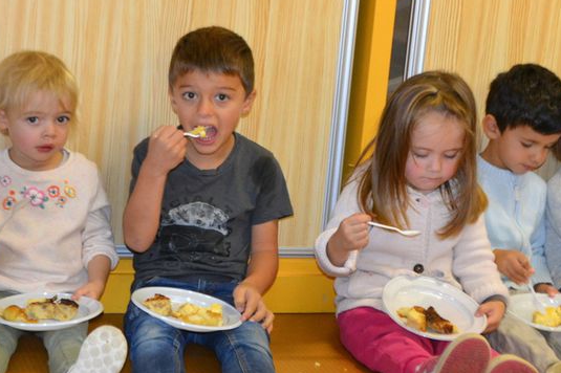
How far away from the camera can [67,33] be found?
7.94 feet

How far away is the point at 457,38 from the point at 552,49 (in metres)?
0.33

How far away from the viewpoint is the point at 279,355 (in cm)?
241

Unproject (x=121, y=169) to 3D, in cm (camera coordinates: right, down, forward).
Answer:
(-44, -5, 256)

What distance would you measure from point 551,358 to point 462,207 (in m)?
0.41

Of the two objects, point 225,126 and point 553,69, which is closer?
point 225,126

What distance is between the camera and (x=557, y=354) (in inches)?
92.0

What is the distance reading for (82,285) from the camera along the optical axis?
7.67ft

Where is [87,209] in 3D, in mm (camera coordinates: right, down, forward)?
(-484, 56, 2335)

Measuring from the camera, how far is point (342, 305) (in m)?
2.44

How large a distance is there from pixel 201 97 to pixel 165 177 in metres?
0.21

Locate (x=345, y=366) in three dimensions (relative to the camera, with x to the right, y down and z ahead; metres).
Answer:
(0.16, 0.45, 2.37)

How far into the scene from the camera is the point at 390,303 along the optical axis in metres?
2.24

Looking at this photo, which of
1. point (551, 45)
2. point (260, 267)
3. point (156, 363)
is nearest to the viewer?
point (156, 363)

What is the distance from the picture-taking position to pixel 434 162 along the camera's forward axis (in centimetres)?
225

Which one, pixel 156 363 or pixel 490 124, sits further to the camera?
pixel 490 124

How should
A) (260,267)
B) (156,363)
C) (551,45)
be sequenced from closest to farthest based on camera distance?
1. (156,363)
2. (260,267)
3. (551,45)

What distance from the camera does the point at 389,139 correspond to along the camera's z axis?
2287mm

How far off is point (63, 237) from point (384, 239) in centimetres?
80

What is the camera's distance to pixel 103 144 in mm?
2522

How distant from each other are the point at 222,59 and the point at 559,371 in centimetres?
105

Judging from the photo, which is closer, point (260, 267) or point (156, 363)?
point (156, 363)

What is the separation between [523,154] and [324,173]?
0.57 m
